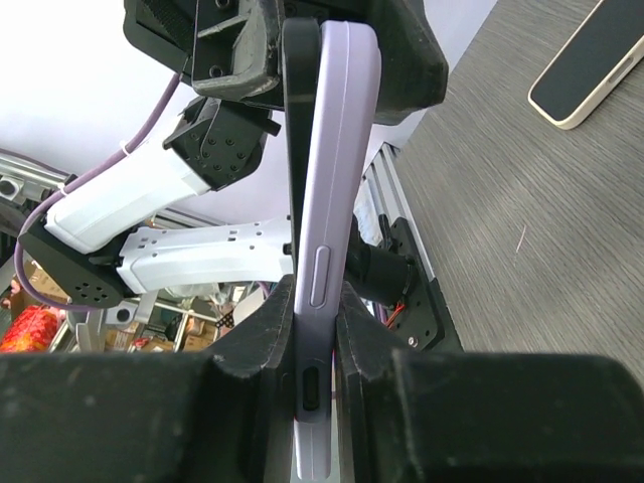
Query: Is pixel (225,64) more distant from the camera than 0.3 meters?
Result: nope
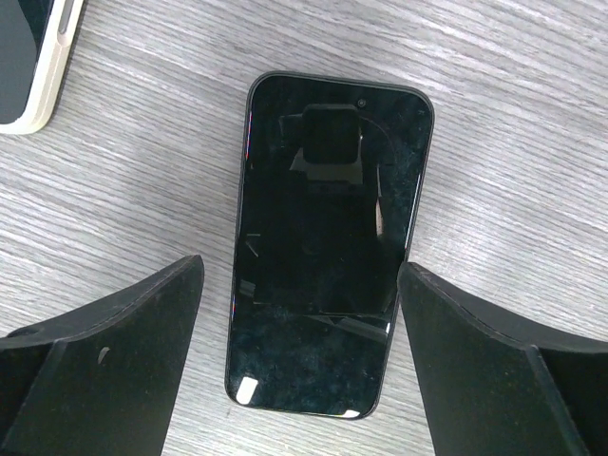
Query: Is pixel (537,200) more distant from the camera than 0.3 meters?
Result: nope
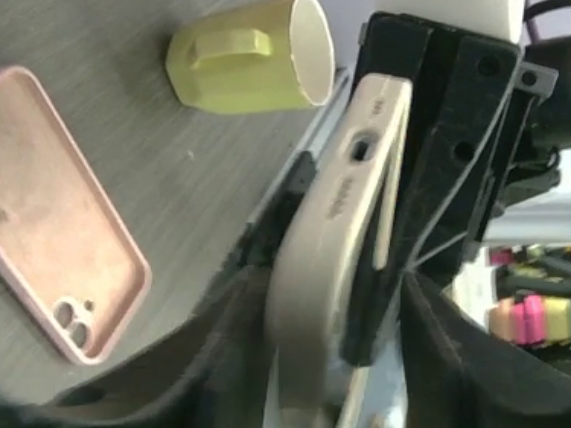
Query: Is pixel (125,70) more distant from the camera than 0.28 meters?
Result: yep
